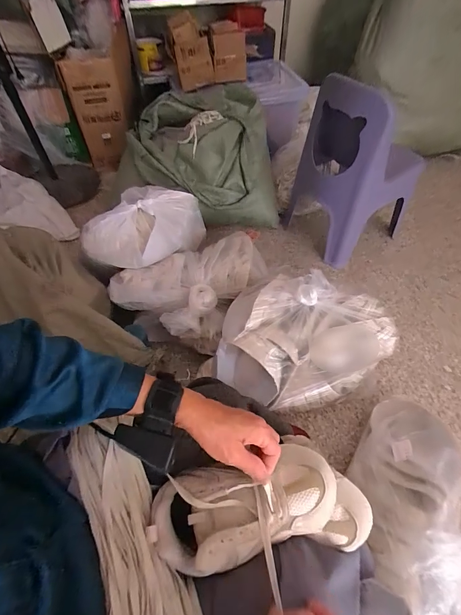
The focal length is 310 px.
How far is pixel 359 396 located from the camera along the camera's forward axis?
2.939 ft

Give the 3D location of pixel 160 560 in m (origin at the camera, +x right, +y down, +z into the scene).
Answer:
(-0.078, 0.278, 0.336)

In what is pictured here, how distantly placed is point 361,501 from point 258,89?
150.8cm

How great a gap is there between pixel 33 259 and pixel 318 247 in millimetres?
1002

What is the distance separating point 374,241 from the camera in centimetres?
126.9

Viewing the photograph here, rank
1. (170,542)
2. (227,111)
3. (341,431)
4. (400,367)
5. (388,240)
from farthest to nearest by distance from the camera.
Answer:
(388,240), (227,111), (400,367), (341,431), (170,542)

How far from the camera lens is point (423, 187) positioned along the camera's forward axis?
65.24 inches

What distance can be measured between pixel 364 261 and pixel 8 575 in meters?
1.28

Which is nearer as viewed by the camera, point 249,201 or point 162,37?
point 249,201

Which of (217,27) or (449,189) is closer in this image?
(217,27)

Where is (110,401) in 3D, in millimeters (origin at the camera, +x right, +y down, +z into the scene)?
(-129, 101, 328)

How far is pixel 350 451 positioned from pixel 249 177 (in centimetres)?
101.8

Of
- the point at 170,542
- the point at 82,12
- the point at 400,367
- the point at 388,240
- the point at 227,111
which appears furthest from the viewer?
the point at 82,12

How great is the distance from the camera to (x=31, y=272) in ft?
2.52

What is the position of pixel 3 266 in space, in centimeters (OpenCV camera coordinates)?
(-58.1, -10.5, 78.1)

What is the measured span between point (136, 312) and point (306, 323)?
0.50 m

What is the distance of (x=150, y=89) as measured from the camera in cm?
154.0

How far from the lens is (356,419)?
0.87 meters

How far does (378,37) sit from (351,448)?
171.8cm

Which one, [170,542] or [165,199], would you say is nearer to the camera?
[170,542]

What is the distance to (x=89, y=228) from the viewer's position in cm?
86.0

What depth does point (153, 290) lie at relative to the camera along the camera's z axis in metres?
0.85

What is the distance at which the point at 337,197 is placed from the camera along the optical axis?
4.088 ft
